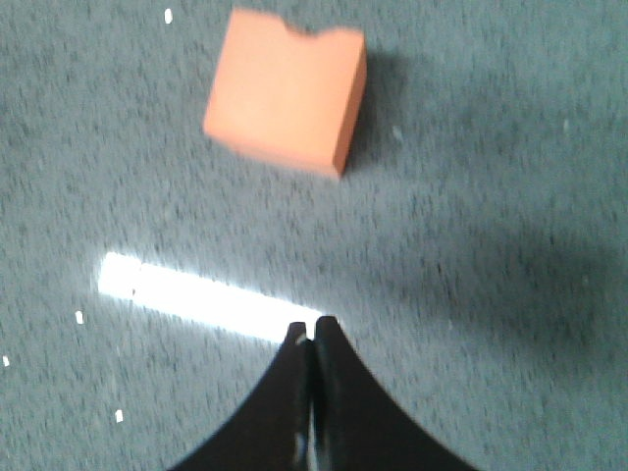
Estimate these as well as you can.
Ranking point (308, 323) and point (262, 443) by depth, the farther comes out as point (308, 323).
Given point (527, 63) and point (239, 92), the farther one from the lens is point (527, 63).
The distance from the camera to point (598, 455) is 9.3 inches.
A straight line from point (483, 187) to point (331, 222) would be 3.2 inches long.
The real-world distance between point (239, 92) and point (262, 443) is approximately 6.6 inches.
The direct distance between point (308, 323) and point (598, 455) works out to 6.1 inches.
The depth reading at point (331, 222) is 10.2 inches.
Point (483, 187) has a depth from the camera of 9.8 inches.
